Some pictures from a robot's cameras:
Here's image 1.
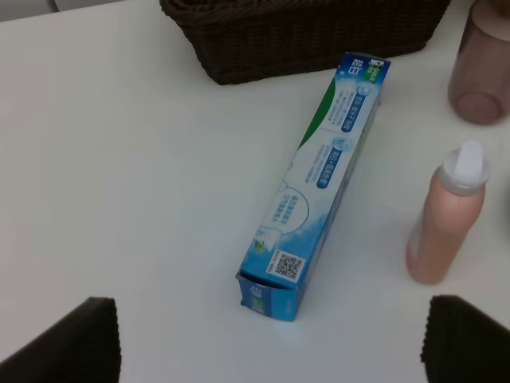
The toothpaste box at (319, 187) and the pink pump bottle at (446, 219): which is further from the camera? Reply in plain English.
Between the pink pump bottle at (446, 219) and the toothpaste box at (319, 187), the one that lies farther from the camera is the toothpaste box.
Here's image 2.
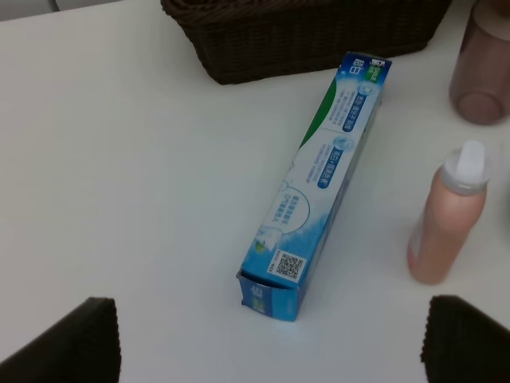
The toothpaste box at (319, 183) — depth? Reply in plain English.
The range from the camera to the toothpaste box at (319, 183) is 35.1 centimetres.
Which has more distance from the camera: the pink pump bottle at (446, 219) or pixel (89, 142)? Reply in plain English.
Out of pixel (89, 142) and the pink pump bottle at (446, 219), the one further from the camera is pixel (89, 142).
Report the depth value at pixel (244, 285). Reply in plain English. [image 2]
Pixel (244, 285) appears at a camera distance of 32.5 centimetres.
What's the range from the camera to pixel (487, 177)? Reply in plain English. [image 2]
The range from the camera to pixel (487, 177) is 28.4 centimetres.
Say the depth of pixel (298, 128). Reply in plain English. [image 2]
The depth of pixel (298, 128) is 46.0 centimetres.
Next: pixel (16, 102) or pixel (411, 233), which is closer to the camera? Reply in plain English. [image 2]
Between pixel (16, 102) and pixel (411, 233), the one more in the foreground is pixel (411, 233).
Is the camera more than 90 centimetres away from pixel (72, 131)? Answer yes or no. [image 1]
No.
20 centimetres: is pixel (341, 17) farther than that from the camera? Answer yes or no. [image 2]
Yes.
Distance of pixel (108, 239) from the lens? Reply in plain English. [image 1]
From where the picture was taken, pixel (108, 239) is about 40.0 centimetres away.
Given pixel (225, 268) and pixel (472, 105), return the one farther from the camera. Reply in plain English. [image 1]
Of the pair pixel (225, 268) and pixel (472, 105), the one farther out is pixel (472, 105).
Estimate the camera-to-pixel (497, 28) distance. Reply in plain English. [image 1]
The depth of pixel (497, 28) is 37.6 centimetres.
